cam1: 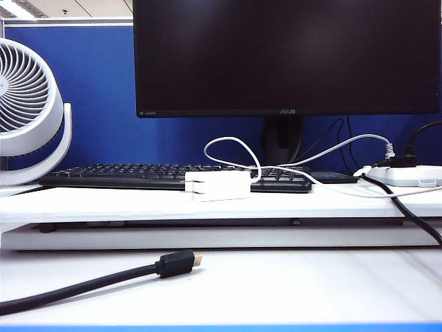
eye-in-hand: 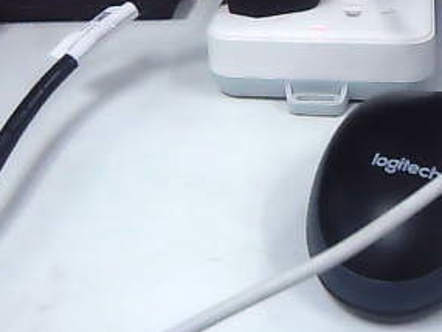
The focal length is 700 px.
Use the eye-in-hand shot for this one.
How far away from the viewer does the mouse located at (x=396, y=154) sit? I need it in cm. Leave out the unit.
19.0
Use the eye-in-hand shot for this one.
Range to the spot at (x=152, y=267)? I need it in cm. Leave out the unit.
21.3
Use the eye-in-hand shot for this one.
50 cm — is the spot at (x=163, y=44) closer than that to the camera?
Yes
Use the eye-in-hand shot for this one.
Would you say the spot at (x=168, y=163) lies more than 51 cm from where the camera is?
No
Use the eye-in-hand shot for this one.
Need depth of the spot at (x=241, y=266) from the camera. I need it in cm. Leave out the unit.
20.9
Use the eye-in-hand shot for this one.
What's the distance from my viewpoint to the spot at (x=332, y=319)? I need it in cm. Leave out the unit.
18.9
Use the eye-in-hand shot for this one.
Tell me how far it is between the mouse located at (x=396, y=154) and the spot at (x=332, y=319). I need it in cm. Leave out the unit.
4.8
